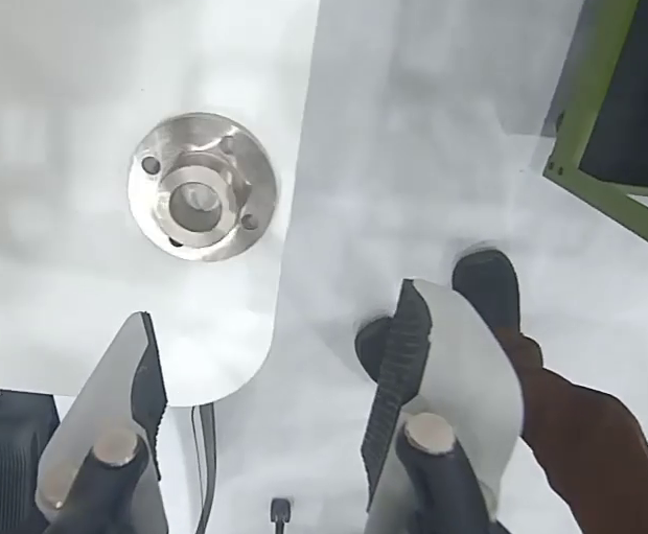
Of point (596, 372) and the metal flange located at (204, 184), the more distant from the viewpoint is point (596, 372).
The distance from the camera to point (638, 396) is 1.082 metres.
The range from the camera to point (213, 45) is 0.176 metres.
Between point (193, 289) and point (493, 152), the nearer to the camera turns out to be point (193, 289).
